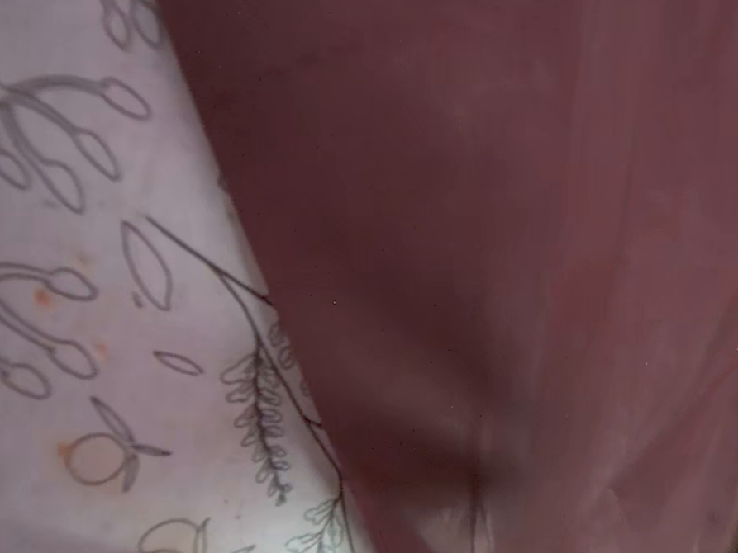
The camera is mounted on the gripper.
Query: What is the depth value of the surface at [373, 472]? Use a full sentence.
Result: Measured from the camera, the surface at [373, 472] is 10.5 cm away.
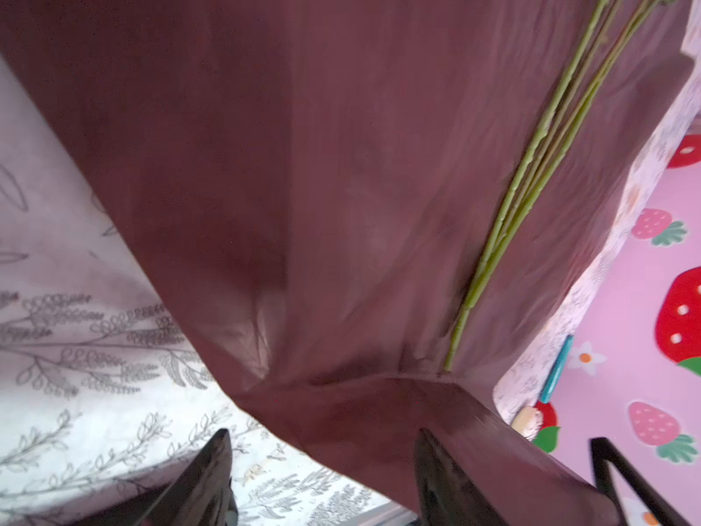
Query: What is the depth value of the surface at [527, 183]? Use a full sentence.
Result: Measured from the camera, the surface at [527, 183] is 23.4 cm away.
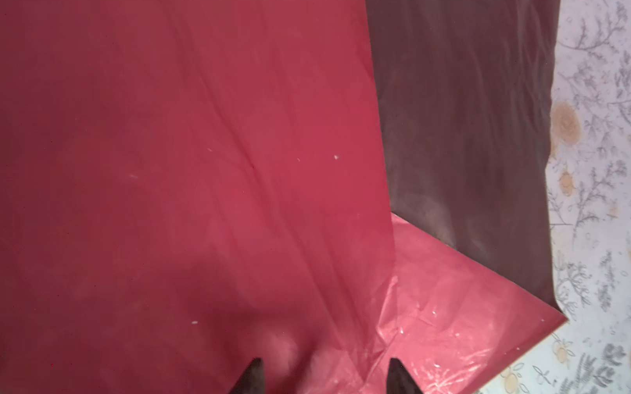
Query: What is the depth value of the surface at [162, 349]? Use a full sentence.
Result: Measured from the camera, the surface at [162, 349] is 11.5 cm away.
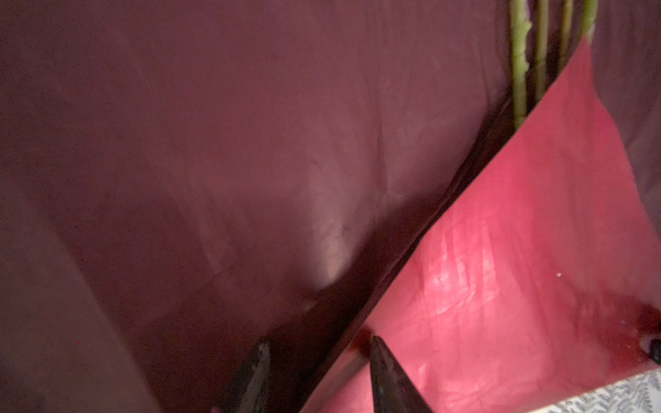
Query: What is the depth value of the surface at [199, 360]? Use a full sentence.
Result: Measured from the camera, the surface at [199, 360] is 9.1 cm away.
